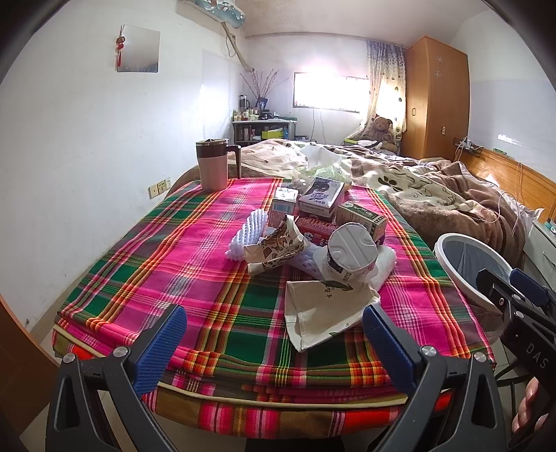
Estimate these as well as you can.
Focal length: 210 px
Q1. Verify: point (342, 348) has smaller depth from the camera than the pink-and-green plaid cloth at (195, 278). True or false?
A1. True

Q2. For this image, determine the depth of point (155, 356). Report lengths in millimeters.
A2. 70 mm

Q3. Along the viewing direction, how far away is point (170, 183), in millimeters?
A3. 1459 mm

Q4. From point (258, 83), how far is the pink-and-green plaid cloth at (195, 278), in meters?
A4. 2.901 m

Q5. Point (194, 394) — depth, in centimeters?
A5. 13.4 cm

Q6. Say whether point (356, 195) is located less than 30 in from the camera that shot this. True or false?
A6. True

